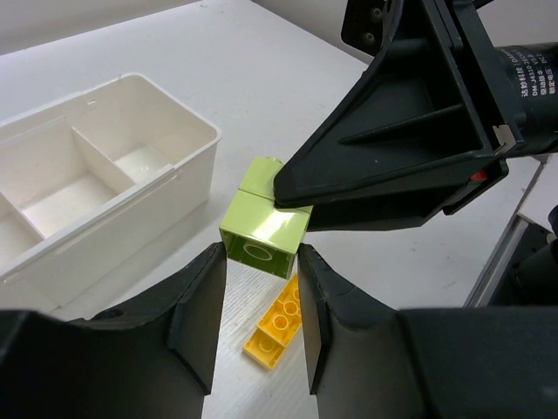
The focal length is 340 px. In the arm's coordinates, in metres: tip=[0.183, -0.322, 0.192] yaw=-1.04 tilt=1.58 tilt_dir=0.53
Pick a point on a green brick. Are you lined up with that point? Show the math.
Green brick: at (264, 231)
Where the gripper would land if lowered straight down: (246, 369)
Gap right in the image ≈ -0.003 m
Gap up in the image ≈ -0.003 m
Image right, in the arm's axes = (cos(yaw), sin(yaw)) = (cos(-1.04), sin(-1.04)) = (0.506, -0.862)
Image up, in the arm's axes = (-sin(yaw), cos(yaw)) = (0.862, 0.506)
Move = gap right × image right + gap up × image up = -0.003 × (0.506, -0.862) + (-0.003) × (0.862, 0.506) = (-0.004, 0.001) m
Goal = tip + move = (0.183, -0.322) + (-0.004, 0.001) = (0.179, -0.321) m
Length of the move = √((-0.004)² + 0.001²) = 0.004 m
Lined up (within 0.02 m)? 0.004 < 0.02, so yes
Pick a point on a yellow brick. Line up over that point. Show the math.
Yellow brick: at (278, 330)
Where the gripper would land if lowered straight down: (246, 369)
Gap right in the image ≈ 0.024 m
Gap up in the image ≈ 0.024 m
Image right, in the arm's axes = (cos(yaw), sin(yaw)) = (cos(-1.04), sin(-1.04)) = (0.506, -0.862)
Image up, in the arm's axes = (-sin(yaw), cos(yaw)) = (0.862, 0.506)
Move = gap right × image right + gap up × image up = 0.024 × (0.506, -0.862) + 0.024 × (0.862, 0.506) = (0.033, -0.009) m
Goal = tip + move = (0.183, -0.322) + (0.033, -0.009) = (0.216, -0.331) m
Length of the move = √(0.033² + (-0.009)²) = 0.034 m
Lined up before moving (within 0.02 m)? 0.034 ≥ 0.02, so no
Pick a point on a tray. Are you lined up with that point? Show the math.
Tray: at (132, 206)
Where the gripper would land if lowered straight down: (246, 369)
Gap right in the image ≈ -0.104 m
Gap up in the image ≈ 0.101 m
Image right, in the arm's axes = (cos(yaw), sin(yaw)) = (cos(-1.04), sin(-1.04)) = (0.506, -0.862)
Image up, in the arm's axes = (-sin(yaw), cos(yaw)) = (0.862, 0.506)
Move = gap right × image right + gap up × image up = -0.104 × (0.506, -0.862) + 0.101 × (0.862, 0.506) = (0.034, 0.141) m
Goal = tip + move = (0.183, -0.322) + (0.034, 0.141) = (0.217, -0.181) m
Length of the move = √(0.034² + 0.141²) = 0.145 m
Lined up (within 0.02 m)? 0.145 ≥ 0.02, so no
